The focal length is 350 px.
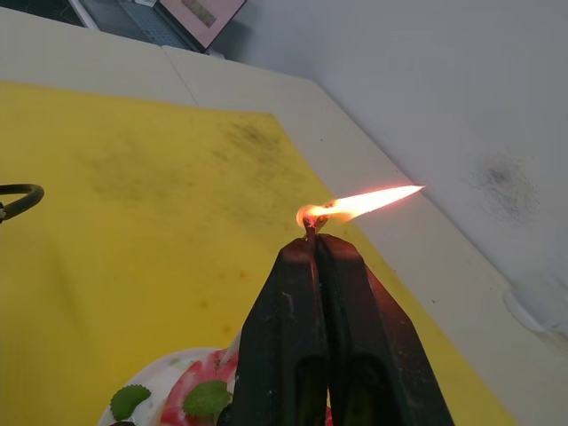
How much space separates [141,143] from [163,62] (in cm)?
27.2

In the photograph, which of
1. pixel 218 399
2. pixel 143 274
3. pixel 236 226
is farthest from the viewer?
pixel 236 226

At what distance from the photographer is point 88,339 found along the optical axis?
0.210m

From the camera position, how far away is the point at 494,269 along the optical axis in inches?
22.93

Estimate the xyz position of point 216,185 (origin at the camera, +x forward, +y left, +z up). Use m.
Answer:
(0.377, 0.070, 0.029)

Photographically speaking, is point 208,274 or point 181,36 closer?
point 208,274

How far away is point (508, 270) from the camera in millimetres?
583

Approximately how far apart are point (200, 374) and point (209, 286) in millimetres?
122

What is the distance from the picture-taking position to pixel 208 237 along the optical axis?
31.7cm

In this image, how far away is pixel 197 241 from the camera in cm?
30.6

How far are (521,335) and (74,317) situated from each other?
0.534 meters

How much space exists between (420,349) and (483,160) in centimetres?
65.0

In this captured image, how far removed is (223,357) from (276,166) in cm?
32.3

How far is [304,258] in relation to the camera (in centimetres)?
7.8

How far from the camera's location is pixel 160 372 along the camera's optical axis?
200 mm

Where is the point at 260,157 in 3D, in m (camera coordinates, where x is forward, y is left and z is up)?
(0.459, 0.027, 0.072)

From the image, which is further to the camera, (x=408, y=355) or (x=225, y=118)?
(x=225, y=118)

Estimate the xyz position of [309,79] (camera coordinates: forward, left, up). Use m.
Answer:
(0.922, -0.075, 0.353)

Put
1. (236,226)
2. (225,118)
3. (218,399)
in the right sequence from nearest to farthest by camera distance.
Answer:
(218,399)
(236,226)
(225,118)

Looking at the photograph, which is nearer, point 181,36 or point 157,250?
point 157,250

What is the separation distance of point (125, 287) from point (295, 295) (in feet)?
0.701

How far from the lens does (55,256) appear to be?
0.238 meters

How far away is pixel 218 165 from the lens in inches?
15.91
